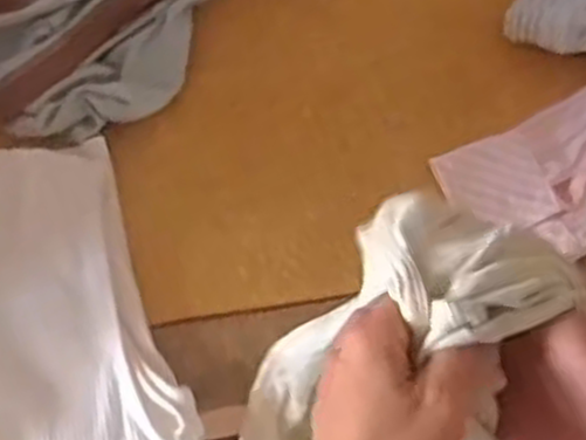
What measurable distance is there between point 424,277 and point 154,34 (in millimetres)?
328

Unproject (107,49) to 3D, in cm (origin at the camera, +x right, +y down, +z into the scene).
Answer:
(-13.3, -12.1, 65.6)

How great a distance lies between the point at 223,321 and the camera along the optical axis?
23.40 inches

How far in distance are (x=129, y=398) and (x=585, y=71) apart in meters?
0.392

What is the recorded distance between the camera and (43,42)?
648 millimetres

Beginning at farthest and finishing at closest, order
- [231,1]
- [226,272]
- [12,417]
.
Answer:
[231,1] > [226,272] > [12,417]

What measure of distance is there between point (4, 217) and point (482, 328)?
34.3 centimetres

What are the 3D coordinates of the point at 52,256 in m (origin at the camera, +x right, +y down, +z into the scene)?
(-0.156, 0.024, 0.588)

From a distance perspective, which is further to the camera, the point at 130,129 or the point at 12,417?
the point at 130,129

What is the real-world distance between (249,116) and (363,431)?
1.092ft

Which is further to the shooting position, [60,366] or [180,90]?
[180,90]

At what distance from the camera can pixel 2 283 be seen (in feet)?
1.901

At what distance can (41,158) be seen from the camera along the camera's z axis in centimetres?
59.7

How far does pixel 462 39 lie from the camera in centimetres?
67.7

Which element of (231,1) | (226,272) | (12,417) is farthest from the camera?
(231,1)

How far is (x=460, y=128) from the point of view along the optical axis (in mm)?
660

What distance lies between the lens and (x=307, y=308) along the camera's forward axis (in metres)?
0.596

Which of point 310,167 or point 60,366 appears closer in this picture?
point 60,366

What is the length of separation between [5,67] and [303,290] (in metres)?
0.263

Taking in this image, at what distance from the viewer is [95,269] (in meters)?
0.587

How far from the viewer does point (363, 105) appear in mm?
661

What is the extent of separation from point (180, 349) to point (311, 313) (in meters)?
0.088

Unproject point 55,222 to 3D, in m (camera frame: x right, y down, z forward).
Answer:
(-0.155, 0.002, 0.593)
